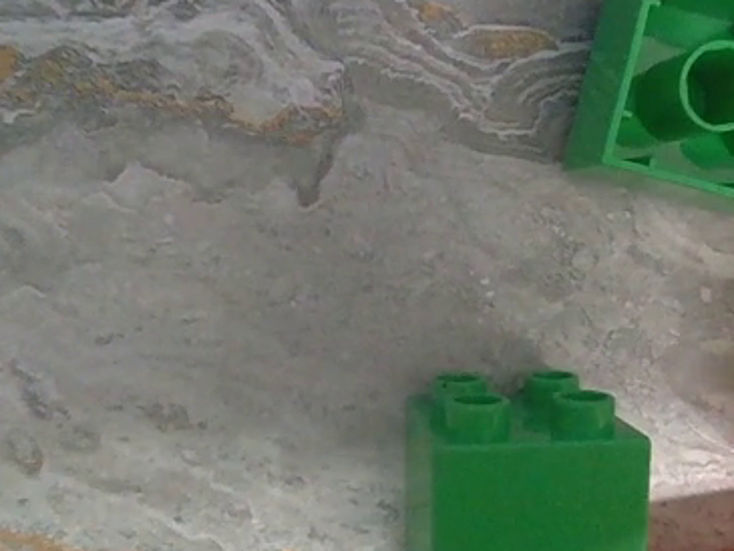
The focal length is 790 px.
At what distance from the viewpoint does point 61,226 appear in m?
0.13

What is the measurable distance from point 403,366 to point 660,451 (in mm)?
51

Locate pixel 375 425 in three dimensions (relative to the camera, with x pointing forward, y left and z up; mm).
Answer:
(137, -2, -26)

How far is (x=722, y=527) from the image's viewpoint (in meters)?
0.14

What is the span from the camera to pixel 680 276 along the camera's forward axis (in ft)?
0.45

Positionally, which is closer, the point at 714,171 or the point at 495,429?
the point at 495,429

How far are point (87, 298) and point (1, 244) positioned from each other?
0.61 inches

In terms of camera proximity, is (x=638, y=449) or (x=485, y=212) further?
(x=485, y=212)

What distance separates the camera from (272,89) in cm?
13.2

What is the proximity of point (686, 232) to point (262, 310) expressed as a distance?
2.99 inches

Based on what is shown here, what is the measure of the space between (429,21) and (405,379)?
0.06m

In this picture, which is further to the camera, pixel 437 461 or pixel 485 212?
pixel 485 212

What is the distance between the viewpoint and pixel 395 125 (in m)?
0.13

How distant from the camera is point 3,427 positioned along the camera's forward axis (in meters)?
0.13

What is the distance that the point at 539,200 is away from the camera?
13.6 cm

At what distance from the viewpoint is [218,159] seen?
0.13m

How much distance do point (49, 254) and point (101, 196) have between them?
1.3cm

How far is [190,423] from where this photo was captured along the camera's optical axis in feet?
0.44

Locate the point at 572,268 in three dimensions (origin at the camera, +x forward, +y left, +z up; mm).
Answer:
(137, -36, 1)

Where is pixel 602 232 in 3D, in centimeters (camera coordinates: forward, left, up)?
(13.7, -4.1, 0.8)

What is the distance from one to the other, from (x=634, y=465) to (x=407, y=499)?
1.74 inches
